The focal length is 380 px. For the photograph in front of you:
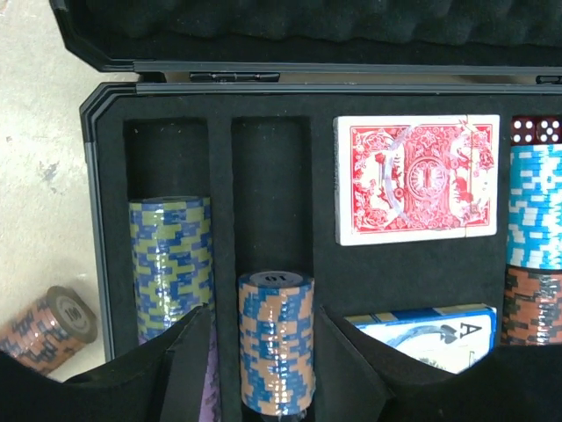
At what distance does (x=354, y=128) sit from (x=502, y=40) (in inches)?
3.89

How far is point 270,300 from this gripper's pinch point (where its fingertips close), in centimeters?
3.7

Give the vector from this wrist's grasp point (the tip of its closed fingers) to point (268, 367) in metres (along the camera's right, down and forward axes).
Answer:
(0.001, 0.040, 0.042)

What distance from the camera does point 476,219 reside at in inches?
8.25

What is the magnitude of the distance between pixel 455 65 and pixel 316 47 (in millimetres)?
73

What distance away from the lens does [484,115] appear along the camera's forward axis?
0.205m

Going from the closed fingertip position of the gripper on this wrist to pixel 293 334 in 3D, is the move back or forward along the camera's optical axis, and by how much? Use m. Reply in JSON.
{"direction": "forward", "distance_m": 0.041}

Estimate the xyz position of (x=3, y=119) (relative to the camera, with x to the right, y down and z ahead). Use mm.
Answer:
(-160, -53, 212)

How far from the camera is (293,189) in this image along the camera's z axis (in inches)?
8.54

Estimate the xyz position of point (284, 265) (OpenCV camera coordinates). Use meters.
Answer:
(0.002, 0.031, 0.221)

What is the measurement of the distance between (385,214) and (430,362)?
84 mm

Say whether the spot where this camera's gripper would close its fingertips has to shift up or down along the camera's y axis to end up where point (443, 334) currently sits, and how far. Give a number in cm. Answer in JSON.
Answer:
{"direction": "down", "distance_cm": 2.8}

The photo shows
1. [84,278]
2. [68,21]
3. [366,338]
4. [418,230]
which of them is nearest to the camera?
[366,338]

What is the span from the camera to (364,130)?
19.3 centimetres

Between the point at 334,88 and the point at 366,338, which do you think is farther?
the point at 334,88

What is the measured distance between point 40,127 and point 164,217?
0.112 meters

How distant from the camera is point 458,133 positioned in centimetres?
19.8

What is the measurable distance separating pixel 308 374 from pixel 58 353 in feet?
0.440

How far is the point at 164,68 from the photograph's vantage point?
173 millimetres

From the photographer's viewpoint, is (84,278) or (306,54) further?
(84,278)

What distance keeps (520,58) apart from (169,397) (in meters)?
0.235

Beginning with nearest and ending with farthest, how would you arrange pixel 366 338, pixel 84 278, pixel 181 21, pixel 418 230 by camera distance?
pixel 366 338 < pixel 181 21 < pixel 418 230 < pixel 84 278

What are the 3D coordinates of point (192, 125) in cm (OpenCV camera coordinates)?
(-4.7, -4.6, 20.3)

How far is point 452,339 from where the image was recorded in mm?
207

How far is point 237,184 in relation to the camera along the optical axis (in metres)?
0.210

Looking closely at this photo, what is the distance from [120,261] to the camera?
0.185 m
